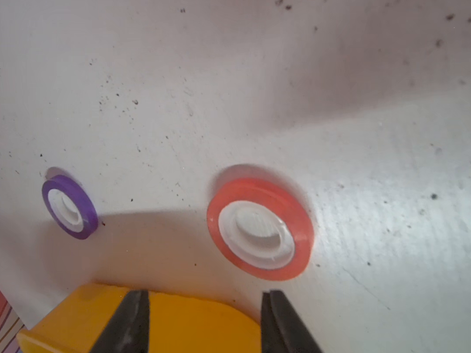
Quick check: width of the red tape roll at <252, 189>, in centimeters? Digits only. 5.4
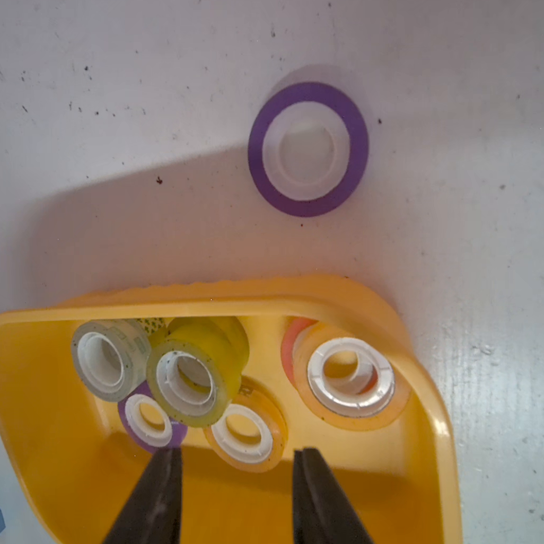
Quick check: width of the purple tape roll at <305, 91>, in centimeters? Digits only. 5.4
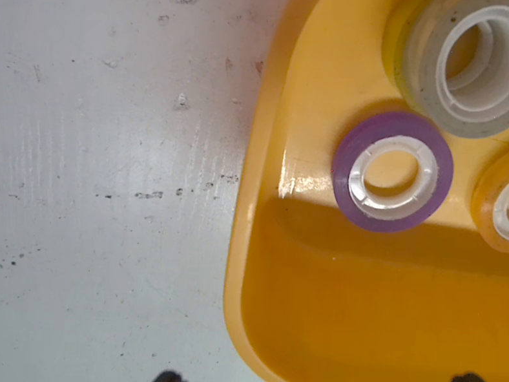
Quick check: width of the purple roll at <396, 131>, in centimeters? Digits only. 5.3
